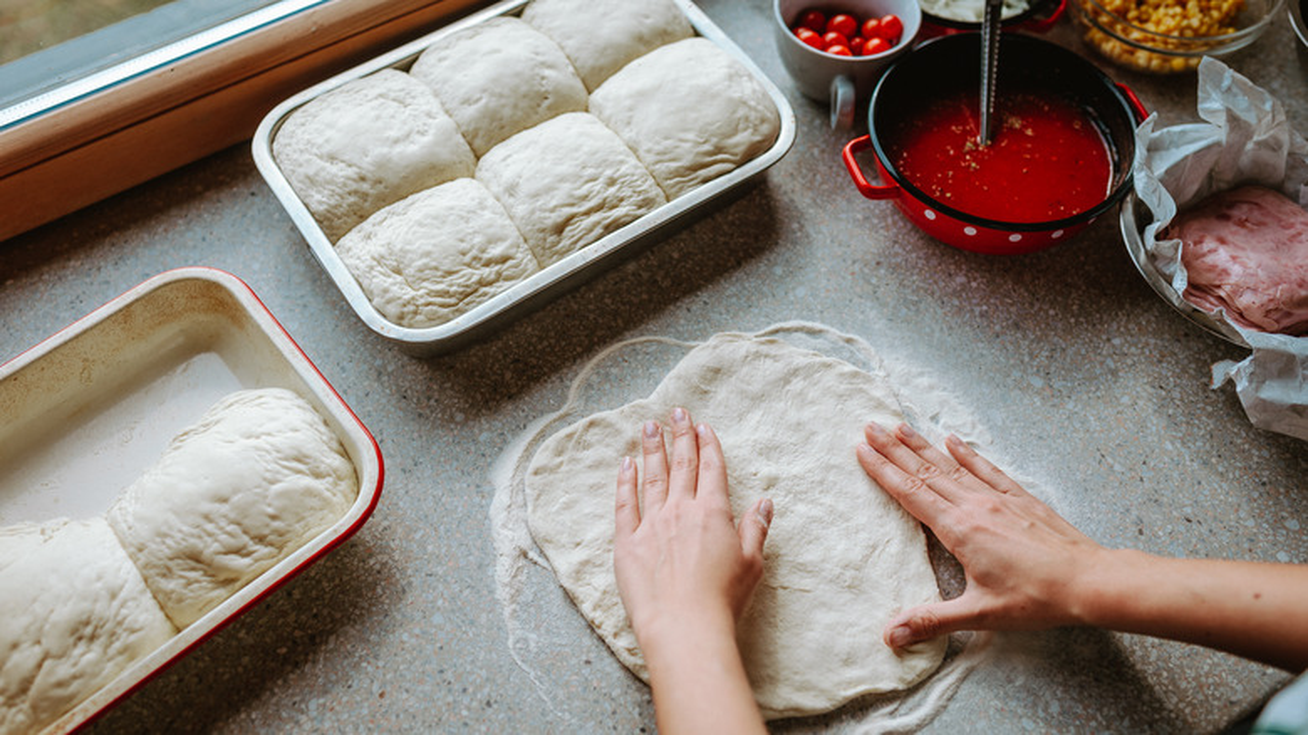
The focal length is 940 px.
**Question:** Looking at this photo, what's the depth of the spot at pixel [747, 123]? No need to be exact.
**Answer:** Around 66 cm

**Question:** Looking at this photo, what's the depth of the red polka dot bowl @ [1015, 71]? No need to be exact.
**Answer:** Around 72 cm

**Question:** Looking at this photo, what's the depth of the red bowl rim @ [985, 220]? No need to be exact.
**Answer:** Around 63 cm

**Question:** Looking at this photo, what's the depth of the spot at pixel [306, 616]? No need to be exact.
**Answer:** Around 58 cm

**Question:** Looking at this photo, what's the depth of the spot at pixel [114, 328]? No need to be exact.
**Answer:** Around 60 cm

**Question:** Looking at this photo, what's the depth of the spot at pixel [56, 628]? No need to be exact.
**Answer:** Around 50 cm

